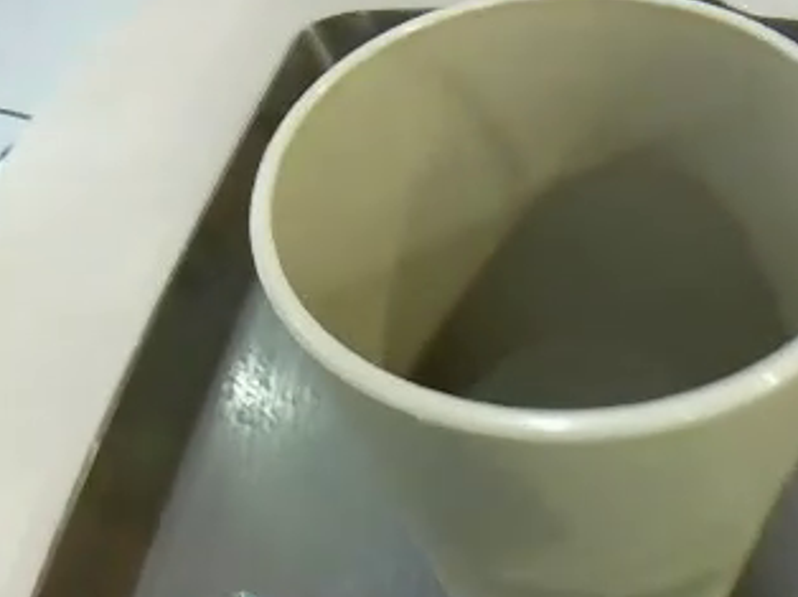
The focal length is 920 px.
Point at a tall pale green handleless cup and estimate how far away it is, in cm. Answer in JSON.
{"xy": [573, 232], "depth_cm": 18.6}
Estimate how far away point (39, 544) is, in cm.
28.3
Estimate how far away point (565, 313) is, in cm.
20.4
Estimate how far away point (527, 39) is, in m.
0.151
